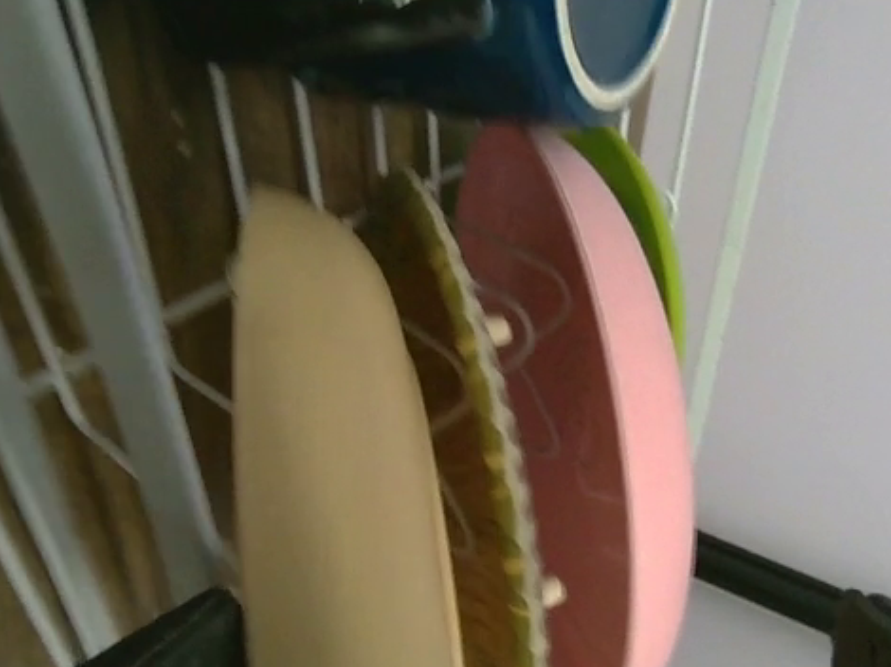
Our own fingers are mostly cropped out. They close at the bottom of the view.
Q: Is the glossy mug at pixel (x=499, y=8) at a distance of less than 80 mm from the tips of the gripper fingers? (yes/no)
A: No.
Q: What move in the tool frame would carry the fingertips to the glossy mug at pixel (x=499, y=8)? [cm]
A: Using the gripper's own axes, the move from the fingertips to the glossy mug at pixel (x=499, y=8) is 0.9 cm left, 7.5 cm up and 9.1 cm forward.
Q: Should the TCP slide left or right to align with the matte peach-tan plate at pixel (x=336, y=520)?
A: For the matte peach-tan plate at pixel (x=336, y=520), it's left.
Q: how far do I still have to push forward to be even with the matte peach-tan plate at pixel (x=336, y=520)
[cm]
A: Approx. 0.7 cm.
